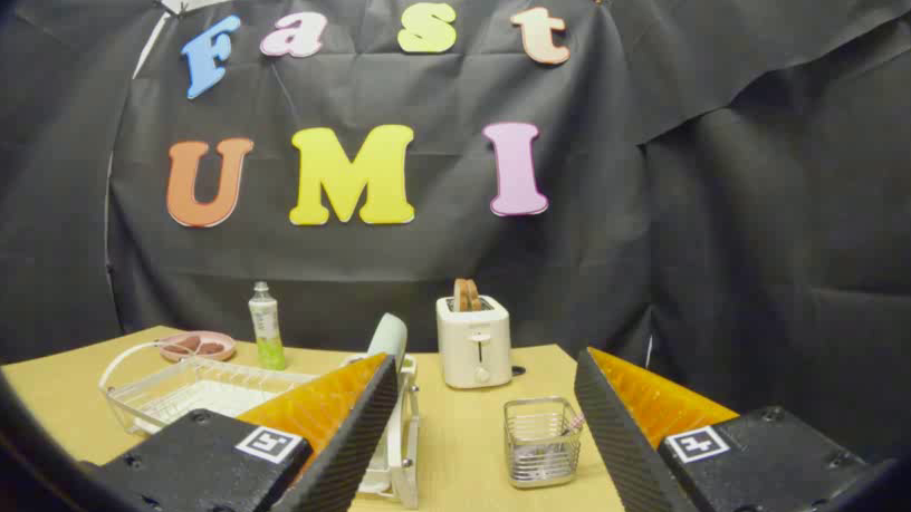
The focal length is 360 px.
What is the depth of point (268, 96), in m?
0.894
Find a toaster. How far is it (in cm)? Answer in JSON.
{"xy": [473, 341], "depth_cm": 57.7}
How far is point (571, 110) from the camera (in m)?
1.072
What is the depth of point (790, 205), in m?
0.487
